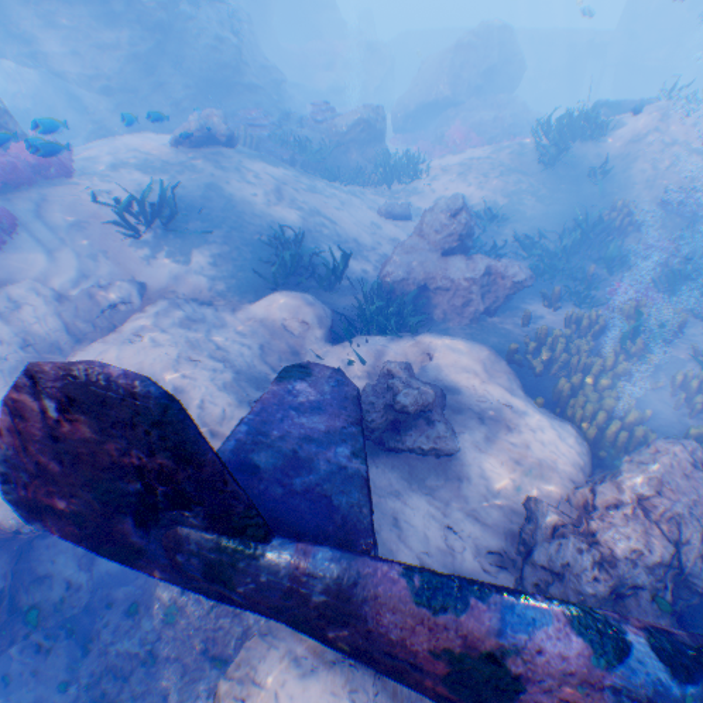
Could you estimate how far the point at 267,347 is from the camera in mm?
8370

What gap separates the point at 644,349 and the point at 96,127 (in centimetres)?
2042

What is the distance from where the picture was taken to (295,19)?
3405 centimetres

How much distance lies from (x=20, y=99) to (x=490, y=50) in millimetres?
24073

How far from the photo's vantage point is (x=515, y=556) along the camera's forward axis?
5.22m

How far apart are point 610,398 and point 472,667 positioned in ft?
17.4

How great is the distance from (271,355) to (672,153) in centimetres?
1454

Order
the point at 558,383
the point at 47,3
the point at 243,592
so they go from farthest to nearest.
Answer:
the point at 47,3, the point at 558,383, the point at 243,592

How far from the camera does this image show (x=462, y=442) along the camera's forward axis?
20.7 feet

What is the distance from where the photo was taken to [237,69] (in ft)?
61.7

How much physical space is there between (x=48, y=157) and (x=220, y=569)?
907 cm

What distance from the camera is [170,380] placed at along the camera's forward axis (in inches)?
282

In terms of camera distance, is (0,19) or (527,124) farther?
(527,124)

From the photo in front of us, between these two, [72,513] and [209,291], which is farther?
[209,291]

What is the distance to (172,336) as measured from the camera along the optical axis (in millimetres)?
7995

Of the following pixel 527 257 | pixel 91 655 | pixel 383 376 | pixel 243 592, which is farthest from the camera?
pixel 527 257

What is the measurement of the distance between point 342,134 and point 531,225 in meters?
8.56

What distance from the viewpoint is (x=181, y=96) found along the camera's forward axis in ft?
59.4

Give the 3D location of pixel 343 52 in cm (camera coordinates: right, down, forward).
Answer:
(-45, -2095, 3177)

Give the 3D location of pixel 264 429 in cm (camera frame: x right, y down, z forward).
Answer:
(-84, 77, 451)

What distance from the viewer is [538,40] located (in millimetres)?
35904

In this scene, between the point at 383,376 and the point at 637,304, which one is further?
the point at 637,304

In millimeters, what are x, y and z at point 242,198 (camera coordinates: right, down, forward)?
(-2769, -3933, 11777)
